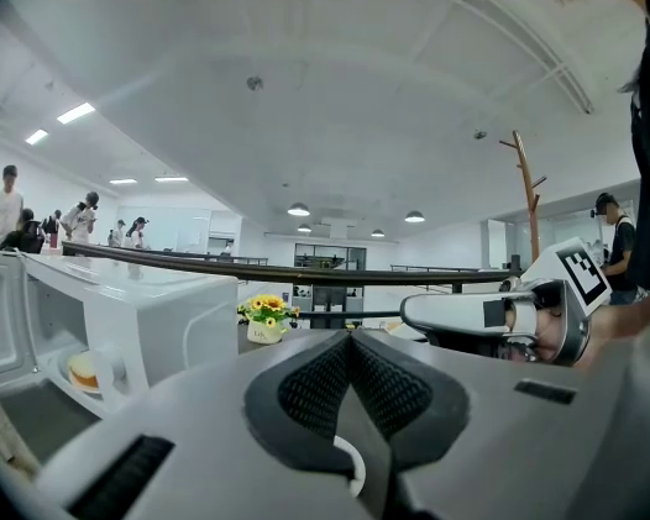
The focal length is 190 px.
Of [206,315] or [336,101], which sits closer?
[206,315]

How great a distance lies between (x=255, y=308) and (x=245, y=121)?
11.253 feet

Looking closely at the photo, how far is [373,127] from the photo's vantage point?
104.84 inches

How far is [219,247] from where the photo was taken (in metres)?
5.051

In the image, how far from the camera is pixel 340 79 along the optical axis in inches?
73.74

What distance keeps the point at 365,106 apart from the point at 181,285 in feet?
10.577

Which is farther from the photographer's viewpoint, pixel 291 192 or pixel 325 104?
pixel 291 192

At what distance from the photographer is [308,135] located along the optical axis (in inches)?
116.84

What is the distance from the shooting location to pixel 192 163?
87.44 inches

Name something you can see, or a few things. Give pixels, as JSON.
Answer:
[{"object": "food", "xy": [82, 371]}]

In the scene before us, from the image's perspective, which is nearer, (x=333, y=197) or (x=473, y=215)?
(x=473, y=215)

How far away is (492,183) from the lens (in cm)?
280.6

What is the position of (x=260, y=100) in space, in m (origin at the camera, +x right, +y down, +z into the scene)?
(-1.060, -2.399, 2.241)

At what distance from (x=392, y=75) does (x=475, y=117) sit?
156.4 cm

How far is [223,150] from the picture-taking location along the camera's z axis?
8.957 feet

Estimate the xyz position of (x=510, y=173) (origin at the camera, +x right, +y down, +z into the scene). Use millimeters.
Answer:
(3590, -1645, 2373)

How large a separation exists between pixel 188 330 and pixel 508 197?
4.543 metres

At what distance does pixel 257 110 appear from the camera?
2.426m
